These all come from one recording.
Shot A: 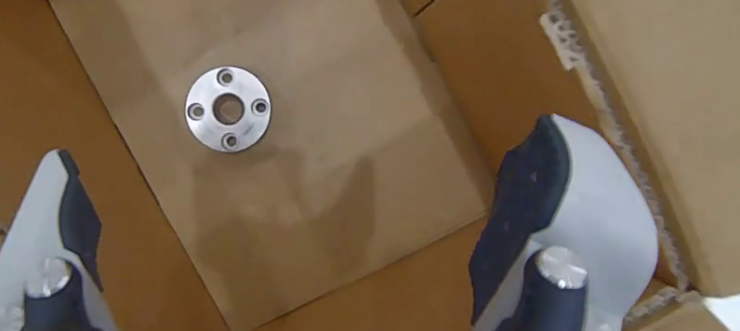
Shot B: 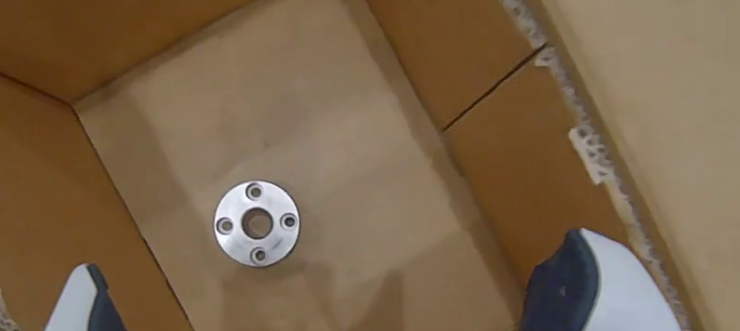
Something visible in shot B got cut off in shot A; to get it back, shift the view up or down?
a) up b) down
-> a) up
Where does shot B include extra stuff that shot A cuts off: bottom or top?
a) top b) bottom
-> a) top
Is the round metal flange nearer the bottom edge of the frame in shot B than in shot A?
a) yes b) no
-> a) yes
